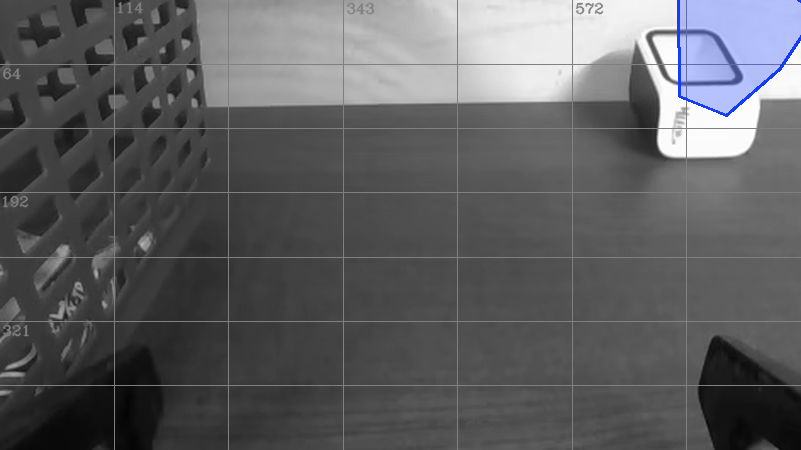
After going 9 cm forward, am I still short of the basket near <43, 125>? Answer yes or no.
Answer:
yes
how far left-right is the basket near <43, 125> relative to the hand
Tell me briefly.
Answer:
It's 15.8 cm to the left.
